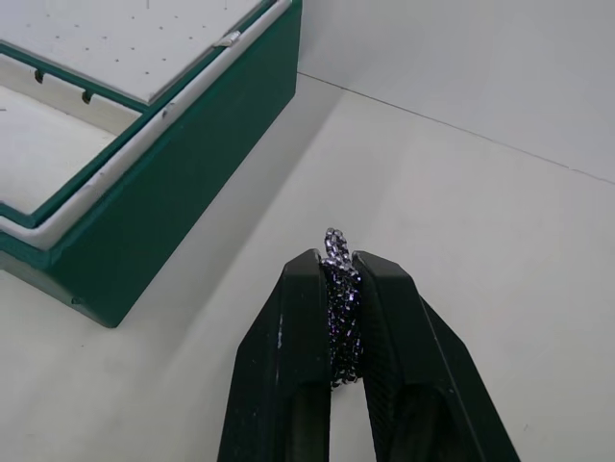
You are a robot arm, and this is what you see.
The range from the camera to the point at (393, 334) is 2.6 inches.
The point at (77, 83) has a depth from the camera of 5.7 inches.
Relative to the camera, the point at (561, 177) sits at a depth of 9.0 inches.
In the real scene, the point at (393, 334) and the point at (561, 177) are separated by 8.8 inches, point to point.
